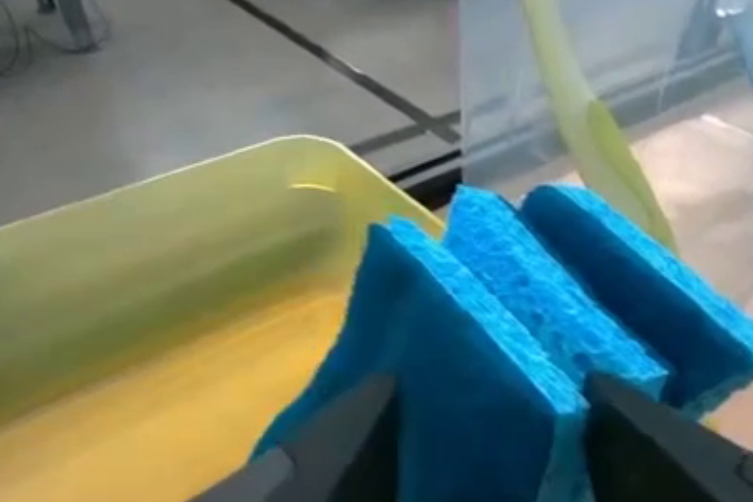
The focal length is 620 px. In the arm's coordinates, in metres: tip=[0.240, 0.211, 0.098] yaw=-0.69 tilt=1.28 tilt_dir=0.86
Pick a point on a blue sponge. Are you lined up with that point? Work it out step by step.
Blue sponge: at (715, 345)
Going straight down, the gripper lands at: (504, 402)
Gap right in the image ~ 0.039 m
Gap up in the image ~ 0.009 m
Image right, in the arm's axes = (cos(yaw), sin(yaw)) = (cos(-0.69), sin(-0.69)) = (0.771, -0.637)
Image up, in the arm's axes = (-sin(yaw), cos(yaw)) = (0.637, 0.771)
Move = gap right * image right + gap up * image up = 0.039 * (0.771, -0.637) + 0.009 * (0.637, 0.771) = (0.036, -0.018) m
New position = tip + move = (0.240, 0.211) + (0.036, -0.018) = (0.276, 0.193) m
Distance to move = sqrt(0.036**2 + (-0.018)**2) = 0.040 m
Lined up (within 0.02 m)? 0.040 >= 0.02, so no
